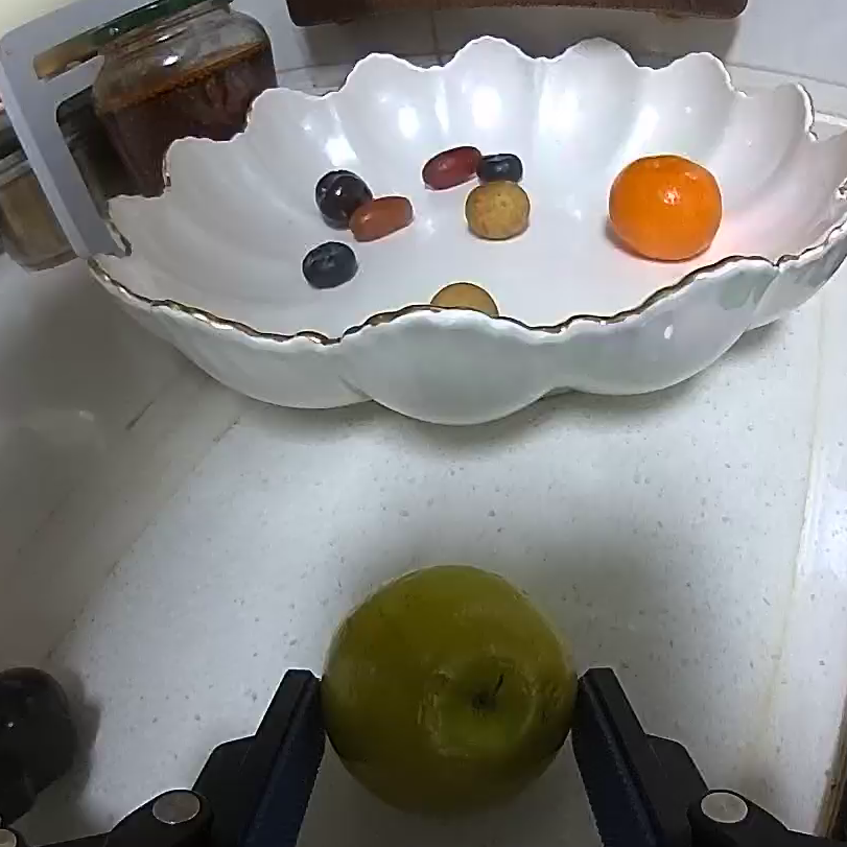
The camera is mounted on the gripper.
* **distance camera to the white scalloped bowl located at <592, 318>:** 0.125 m.
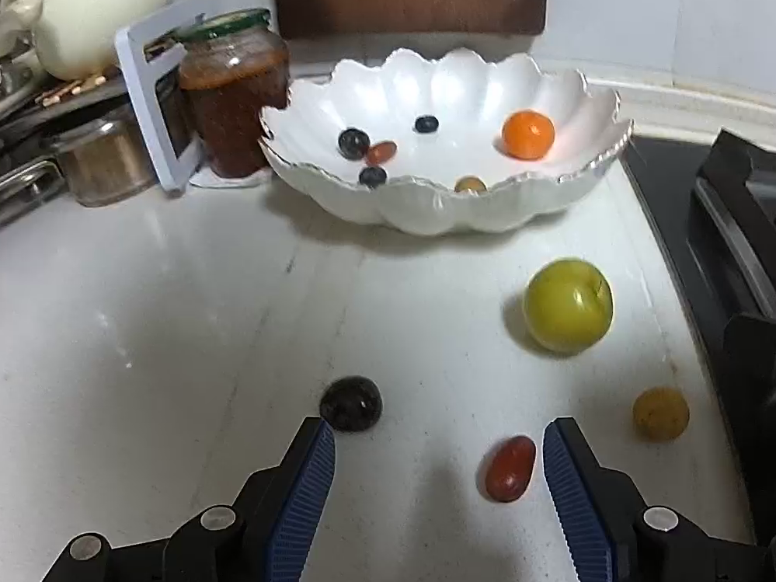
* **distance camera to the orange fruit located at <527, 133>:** 0.370 m.
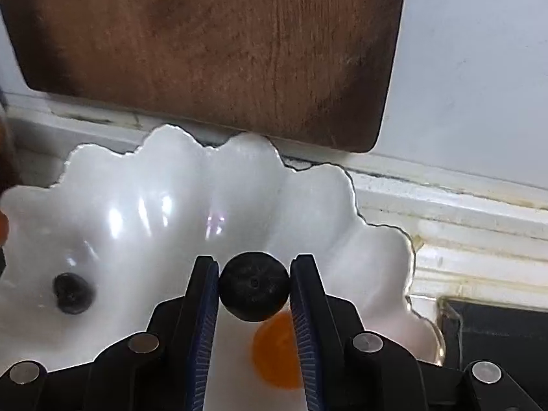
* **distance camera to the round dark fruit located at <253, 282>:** 0.117 m.
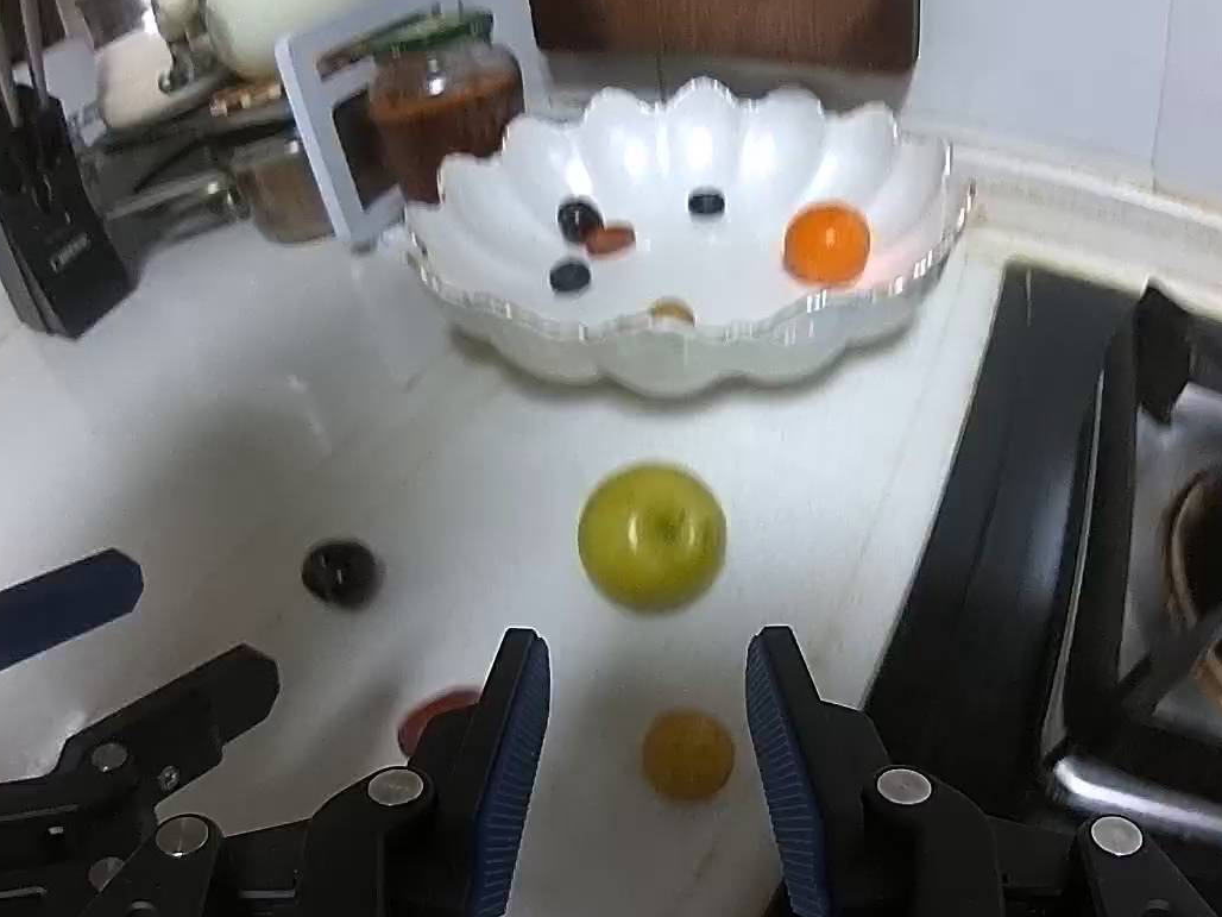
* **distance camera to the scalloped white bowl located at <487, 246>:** 0.396 m.
